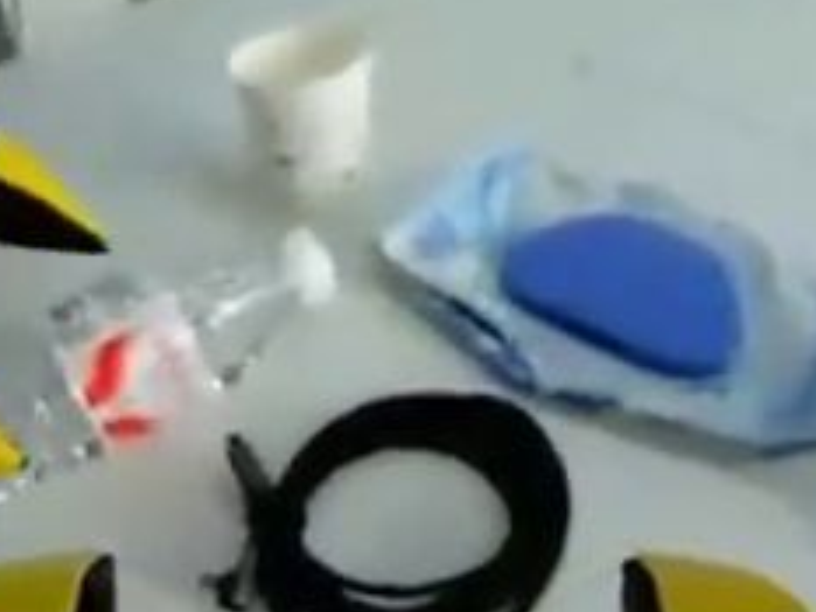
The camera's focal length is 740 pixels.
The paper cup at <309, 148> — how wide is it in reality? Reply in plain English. In reality, the paper cup at <309, 148> is 61mm wide.
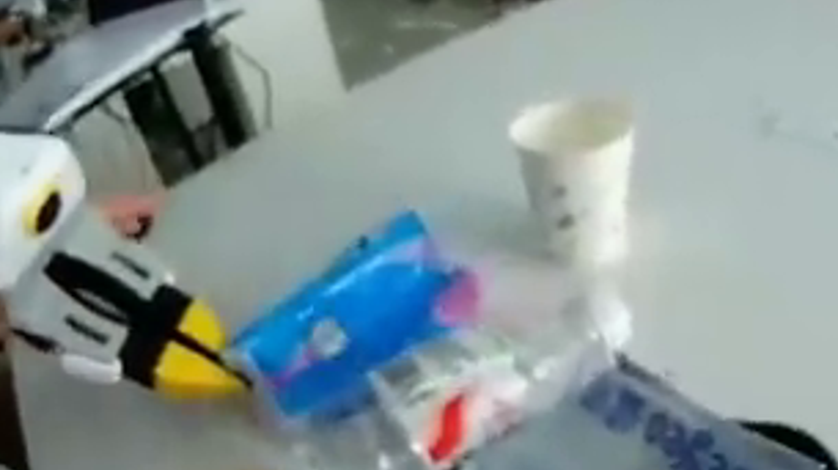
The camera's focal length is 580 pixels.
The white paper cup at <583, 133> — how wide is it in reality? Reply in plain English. In reality, the white paper cup at <583, 133> is 56mm wide.
